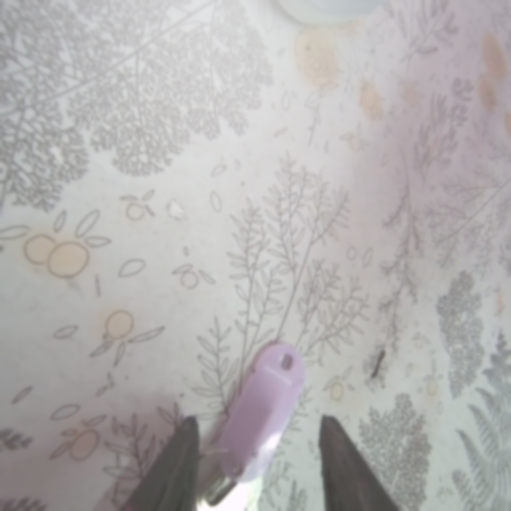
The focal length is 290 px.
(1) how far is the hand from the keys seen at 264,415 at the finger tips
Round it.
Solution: 1 centimeter
